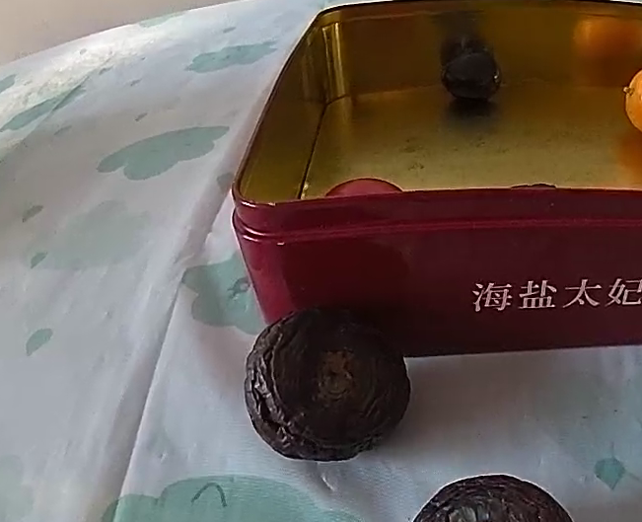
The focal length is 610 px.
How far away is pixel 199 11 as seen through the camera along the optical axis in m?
0.501

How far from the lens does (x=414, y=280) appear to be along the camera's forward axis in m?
0.147

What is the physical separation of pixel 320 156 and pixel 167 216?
0.068m

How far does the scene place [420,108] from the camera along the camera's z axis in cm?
28.2

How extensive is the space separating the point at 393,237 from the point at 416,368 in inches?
1.61

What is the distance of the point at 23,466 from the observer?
0.162m

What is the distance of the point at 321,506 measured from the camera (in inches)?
5.26

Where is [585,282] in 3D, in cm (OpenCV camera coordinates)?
(6.5, 0.4, 14.0)

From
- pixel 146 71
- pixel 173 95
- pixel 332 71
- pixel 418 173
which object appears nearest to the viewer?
pixel 418 173

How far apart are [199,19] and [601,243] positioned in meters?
0.443

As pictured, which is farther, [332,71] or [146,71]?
[146,71]

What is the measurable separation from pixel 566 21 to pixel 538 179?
0.330ft

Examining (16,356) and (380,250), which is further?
(16,356)

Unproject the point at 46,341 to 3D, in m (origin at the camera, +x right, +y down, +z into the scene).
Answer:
(-0.101, 0.023, 0.204)

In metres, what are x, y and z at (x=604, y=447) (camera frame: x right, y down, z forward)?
(0.067, 0.044, 0.129)

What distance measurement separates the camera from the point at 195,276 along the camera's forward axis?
21.2 centimetres

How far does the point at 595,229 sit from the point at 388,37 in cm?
18.3

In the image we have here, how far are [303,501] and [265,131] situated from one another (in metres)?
0.107

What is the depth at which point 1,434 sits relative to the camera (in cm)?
17.4

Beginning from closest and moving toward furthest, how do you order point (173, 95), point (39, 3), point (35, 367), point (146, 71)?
point (35, 367) < point (173, 95) < point (146, 71) < point (39, 3)

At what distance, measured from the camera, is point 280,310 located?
0.161 meters

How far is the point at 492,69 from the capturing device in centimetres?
26.9

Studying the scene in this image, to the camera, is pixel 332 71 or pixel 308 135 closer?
pixel 308 135
